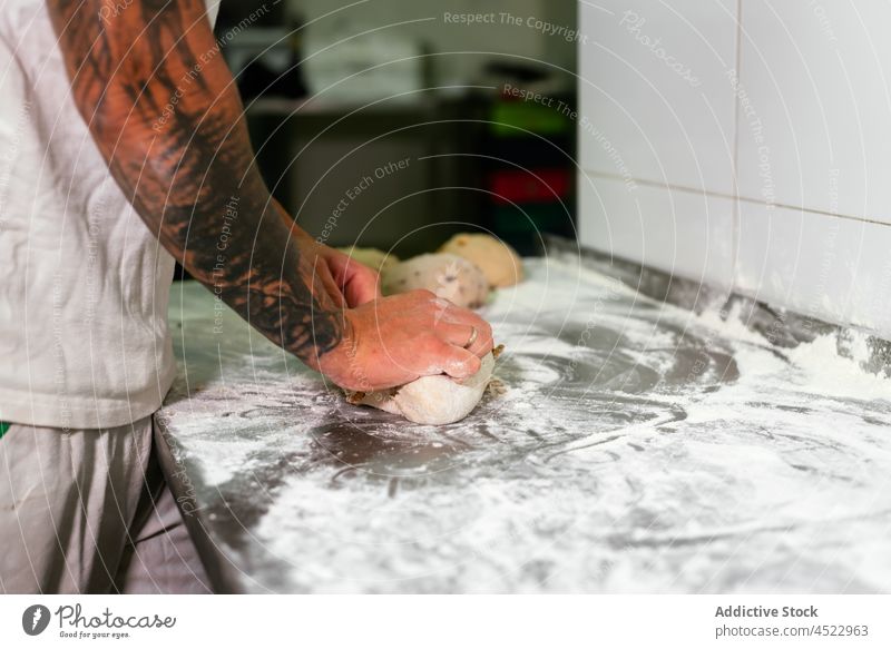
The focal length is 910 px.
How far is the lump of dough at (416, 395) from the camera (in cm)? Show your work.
Edge pixels: (349, 401), (496, 357)
Physical size: about 14.3 cm
Apparent size = sqrt((496 - 349)^2 + (401 - 357)^2) = 153 px
Depth = focal length * physical size / apparent size = 910 * 14.3 / 153 = 85.1 cm
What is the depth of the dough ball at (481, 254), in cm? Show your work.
Edge pixels: (454, 235), (521, 281)
Physical size: about 13.1 cm
Apparent size = sqrt((521 - 454)^2 + (281 - 235)^2) = 81 px
Depth = focal length * physical size / apparent size = 910 * 13.1 / 81 = 147.2 cm
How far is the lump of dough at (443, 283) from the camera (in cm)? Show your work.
Edge pixels: (386, 271), (490, 291)
Physical size: about 15.2 cm
Apparent size = sqrt((490 - 386)^2 + (291 - 271)^2) = 106 px
Depth = focal length * physical size / apparent size = 910 * 15.2 / 106 = 130.5 cm
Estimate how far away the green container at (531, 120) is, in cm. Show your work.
Edge pixels: (490, 119), (572, 120)
Physical size: about 22.2 cm
Apparent size = sqrt((572 - 490)^2 + (120 - 119)^2) = 82 px
Depth = focal length * physical size / apparent size = 910 * 22.2 / 82 = 246.4 cm
